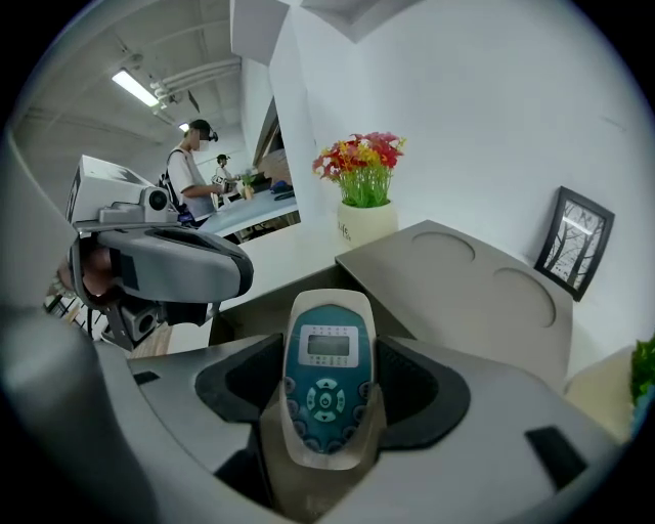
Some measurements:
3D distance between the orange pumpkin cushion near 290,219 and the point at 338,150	no orange pumpkin cushion in this image
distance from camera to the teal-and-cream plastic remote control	69 mm
